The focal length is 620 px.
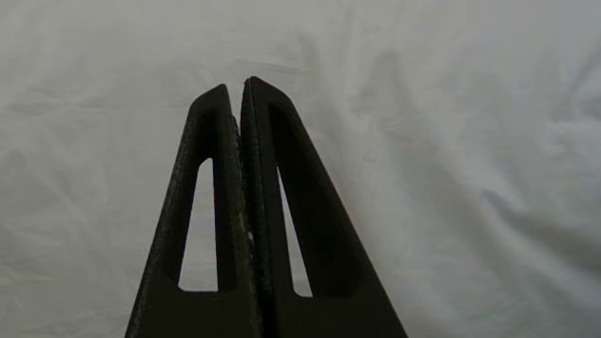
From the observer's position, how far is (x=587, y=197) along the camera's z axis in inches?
18.91

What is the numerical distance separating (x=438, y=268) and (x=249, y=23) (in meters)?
0.226

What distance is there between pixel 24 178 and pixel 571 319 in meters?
0.417

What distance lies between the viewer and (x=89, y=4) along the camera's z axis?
47.0 centimetres

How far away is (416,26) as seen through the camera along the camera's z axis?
48.3cm

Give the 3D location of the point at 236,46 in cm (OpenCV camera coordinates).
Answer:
(-4.8, -9.2, 45.7)

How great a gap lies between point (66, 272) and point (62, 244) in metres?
0.023

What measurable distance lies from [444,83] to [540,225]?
0.394 feet

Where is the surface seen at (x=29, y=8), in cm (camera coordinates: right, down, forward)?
(-21.9, -13.1, 46.7)

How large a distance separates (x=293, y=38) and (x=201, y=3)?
7.9 cm

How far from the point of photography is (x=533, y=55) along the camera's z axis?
0.482 m

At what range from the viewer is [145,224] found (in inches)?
17.63

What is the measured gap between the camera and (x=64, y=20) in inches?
18.07

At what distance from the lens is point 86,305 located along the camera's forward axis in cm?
46.0

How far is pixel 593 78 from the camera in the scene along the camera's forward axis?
48.2 centimetres

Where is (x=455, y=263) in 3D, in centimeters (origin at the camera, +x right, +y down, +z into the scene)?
(10.8, 6.6, 47.7)

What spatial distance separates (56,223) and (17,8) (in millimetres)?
180

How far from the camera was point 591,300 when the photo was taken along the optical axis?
0.504 meters
